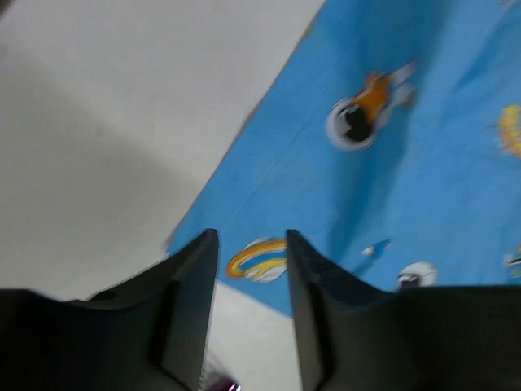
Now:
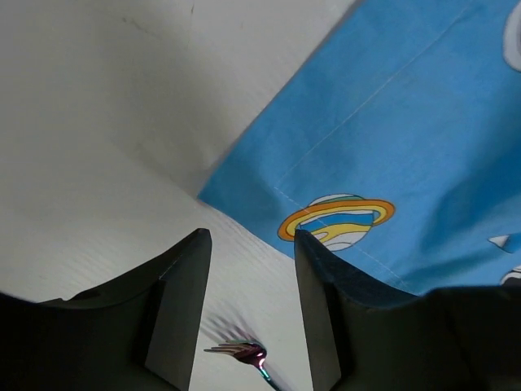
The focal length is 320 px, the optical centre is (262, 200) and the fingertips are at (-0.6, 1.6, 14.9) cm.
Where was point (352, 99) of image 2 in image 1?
[254, 177]
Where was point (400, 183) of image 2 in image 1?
[300, 226]
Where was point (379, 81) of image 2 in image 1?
[267, 165]
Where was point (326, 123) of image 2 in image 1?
[242, 193]
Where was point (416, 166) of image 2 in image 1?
[305, 214]
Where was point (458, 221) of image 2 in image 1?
[340, 244]
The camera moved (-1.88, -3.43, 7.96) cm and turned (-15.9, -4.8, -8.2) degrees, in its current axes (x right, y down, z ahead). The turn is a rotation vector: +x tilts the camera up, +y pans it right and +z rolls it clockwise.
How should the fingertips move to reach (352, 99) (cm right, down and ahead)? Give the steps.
In image 1: (254, 177)
Lens distortion: small
With the camera's turn undone = (254, 177) rotated by (15.9, 4.8, 8.2) degrees = (291, 85)
Shift in x = 291 - 352 = -61 px
Pixels from centre = 291 - 262 = 29 px
Depth = (focal length * move right - pixels from centre * move ahead) / shift = (320 * (-1.88) - 29 * 7.96) / (-61) = (-601.6 - 230.84) / (-61) = -832.44 / (-61) = 13.6 cm
Right of the camera = (x - centre x) * depth / focal length = (352 - 262) * 13.6 / 320 = 3.8 cm
Down from the camera = (y - centre y) * depth / focal length = (99 - 200) * 13.6 / 320 = -4.3 cm
Offset = (right, down, depth) - fingertips = (3.8, -4.3, 13.6) - (-0.6, 1.6, 14.9) = (4.4, -5.9, -1.3) cm
Between the fingers? no
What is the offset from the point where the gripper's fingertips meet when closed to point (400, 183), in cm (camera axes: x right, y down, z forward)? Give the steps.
In image 1: (300, 226)
Lens distortion: small
With the camera's turn undone = (300, 226) rotated by (15.9, 4.8, 8.2) degrees = (331, 144)
Shift in x = 331 - 400 = -69 px
Pixels from centre = 331 - 262 = 69 px
Depth = (focal length * move right - pixels from centre * move ahead) / shift = (320 * (-1.88) - 69 * 7.96) / (-69) = (-601.6 - 549.24) / (-69) = -1150.84 / (-69) = 16.7 cm
Right of the camera = (x - centre x) * depth / focal length = (400 - 262) * 16.7 / 320 = 7.2 cm
Down from the camera = (y - centre y) * depth / focal length = (183 - 200) * 16.7 / 320 = -0.9 cm
Offset = (right, down, depth) - fingertips = (7.2, -0.9, 16.7) - (-0.6, 1.6, 14.9) = (7.8, -2.5, 1.8) cm
Between the fingers? no
